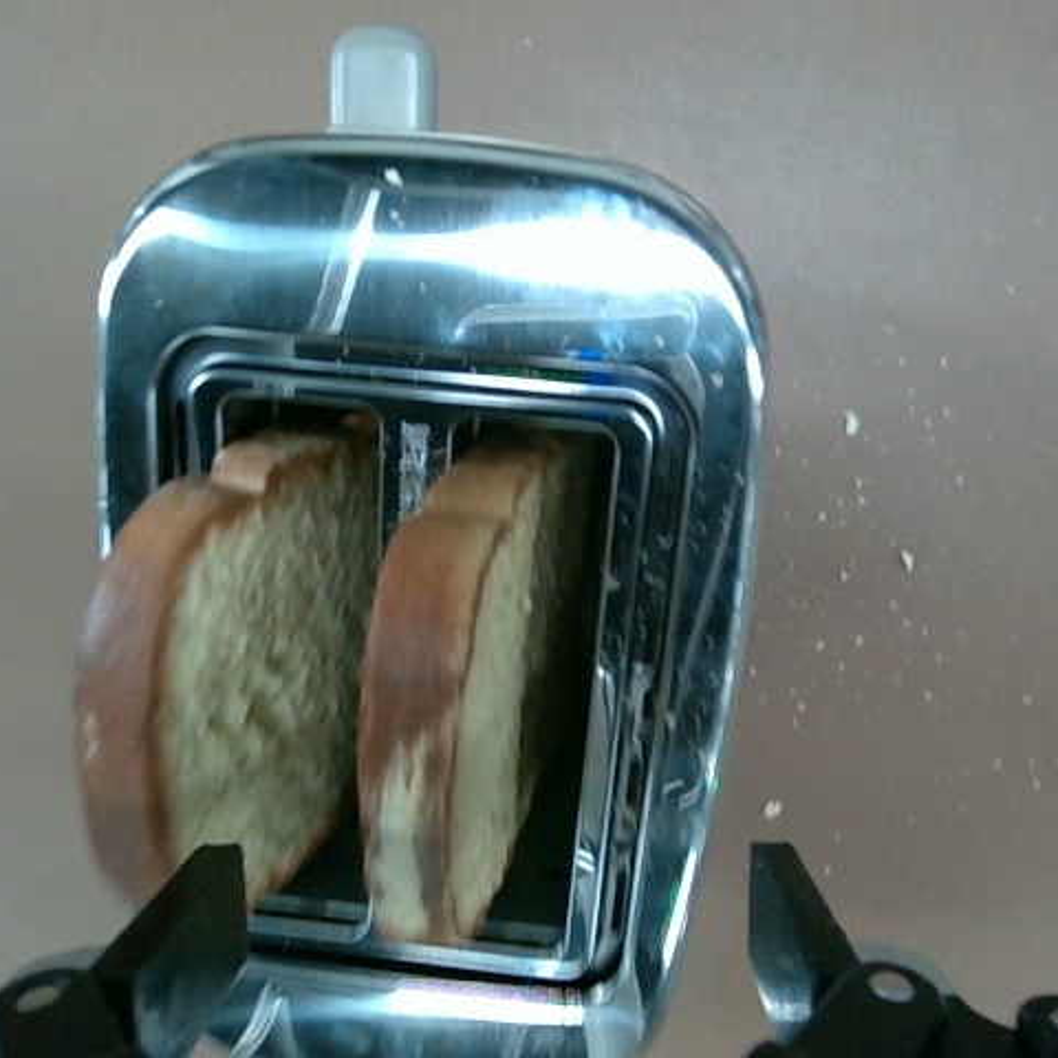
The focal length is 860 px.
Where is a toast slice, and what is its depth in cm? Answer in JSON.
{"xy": [474, 618], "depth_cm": 15.2}
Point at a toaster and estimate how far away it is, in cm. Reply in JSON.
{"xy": [422, 281], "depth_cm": 17.4}
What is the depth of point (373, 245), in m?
0.174
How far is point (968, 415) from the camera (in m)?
0.351
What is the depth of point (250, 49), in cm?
33.4
